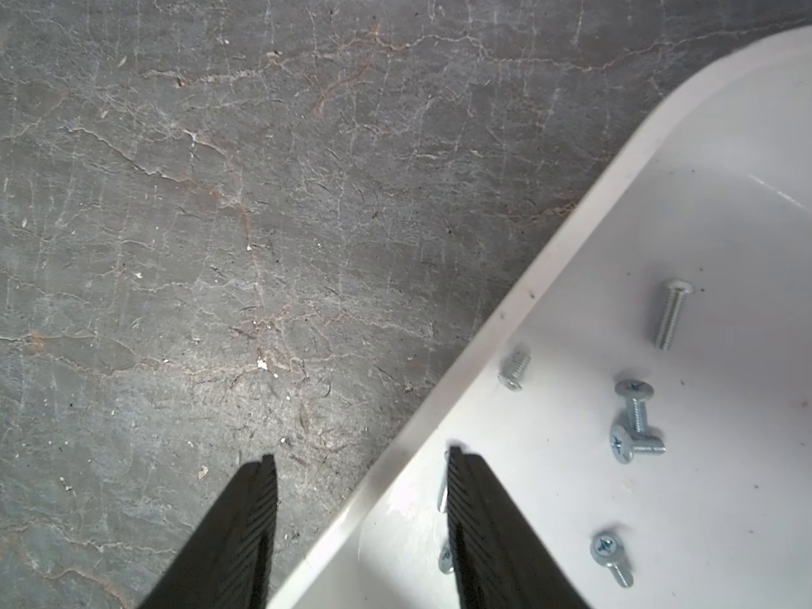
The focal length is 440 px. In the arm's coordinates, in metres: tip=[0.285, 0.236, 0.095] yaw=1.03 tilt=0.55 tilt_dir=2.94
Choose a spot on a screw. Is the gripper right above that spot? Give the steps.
Screw: at (676, 286)
Spot straight below the gripper: (378, 459)
Error right in the picture ≈ 0.096 m
Error up in the picture ≈ 0.042 m
Picture right, in the arm's axes = (cos(yaw), sin(yaw)) = (cos(1.03), sin(1.03)) = (0.515, 0.857)
Picture up, in the arm's axes = (-sin(yaw), cos(yaw)) = (-0.857, 0.515)
Move = error right × picture right + error up × picture up = 0.096 × (0.515, 0.857) + 0.042 × (-0.857, 0.515) = (0.013, 0.104) m
New position = tip + move = (0.285, 0.236) + (0.013, 0.104) = (0.298, 0.340) m
Distance to move = √(0.013² + 0.104²) = 0.105 m
Lined up (within 0.02 m)? 0.105 ≥ 0.02, so no
